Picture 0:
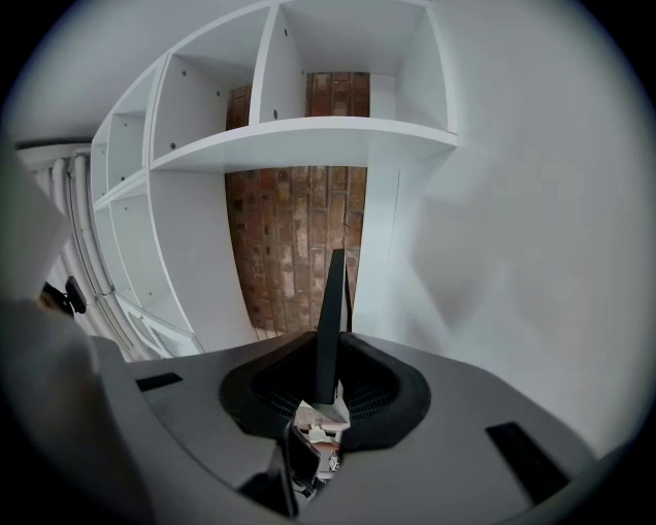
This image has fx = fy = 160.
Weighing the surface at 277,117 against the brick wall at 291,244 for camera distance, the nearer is the surface at 277,117.
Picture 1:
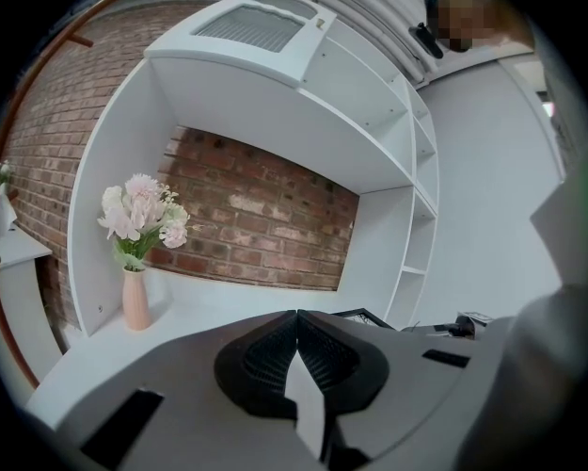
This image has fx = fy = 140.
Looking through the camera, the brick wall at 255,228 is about 47.4 centimetres away.
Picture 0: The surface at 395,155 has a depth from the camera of 20.7 centimetres.
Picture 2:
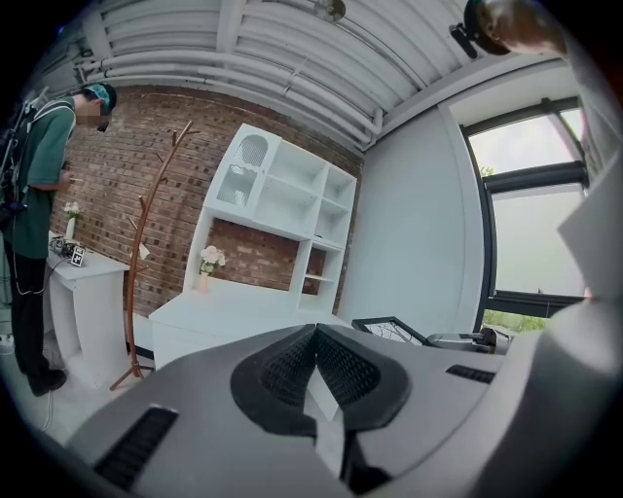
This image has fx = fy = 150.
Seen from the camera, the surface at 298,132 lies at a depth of 127.7 centimetres.
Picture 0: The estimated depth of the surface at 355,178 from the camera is 41.9 centimetres.
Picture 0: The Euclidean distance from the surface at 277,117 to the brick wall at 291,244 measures 38.5 centimetres.
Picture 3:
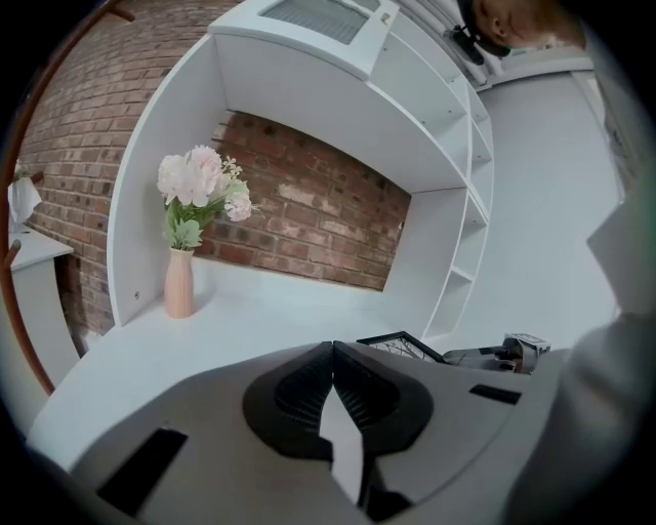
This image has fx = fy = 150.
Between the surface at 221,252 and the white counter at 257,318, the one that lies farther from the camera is the surface at 221,252.
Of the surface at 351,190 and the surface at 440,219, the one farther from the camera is the surface at 351,190.
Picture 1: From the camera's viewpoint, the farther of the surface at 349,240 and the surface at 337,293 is the surface at 349,240.
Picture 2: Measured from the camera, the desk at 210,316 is 54.4 centimetres away.
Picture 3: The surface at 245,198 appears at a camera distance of 19.5 centimetres.
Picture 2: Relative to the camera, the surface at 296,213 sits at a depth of 118.9 centimetres.
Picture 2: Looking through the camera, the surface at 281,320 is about 74.1 centimetres away.
